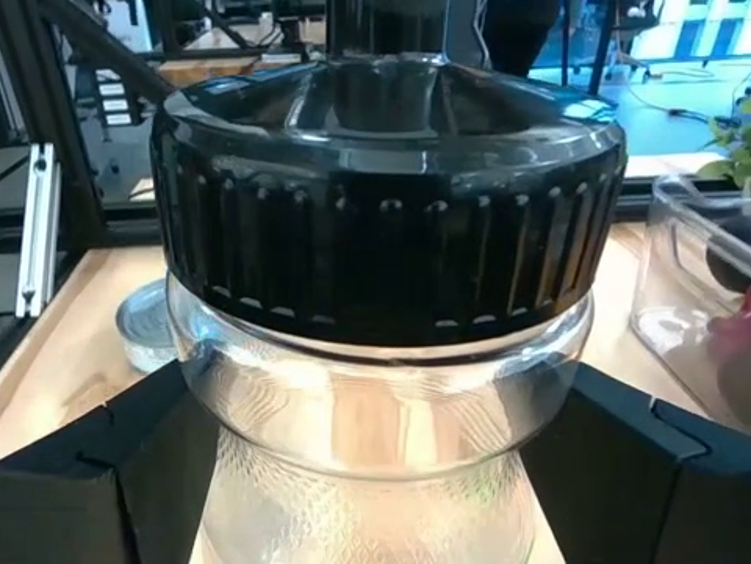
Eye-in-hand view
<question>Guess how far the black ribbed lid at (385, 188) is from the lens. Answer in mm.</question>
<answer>48 mm</answer>
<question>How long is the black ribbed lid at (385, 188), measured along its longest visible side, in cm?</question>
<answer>5.4 cm</answer>
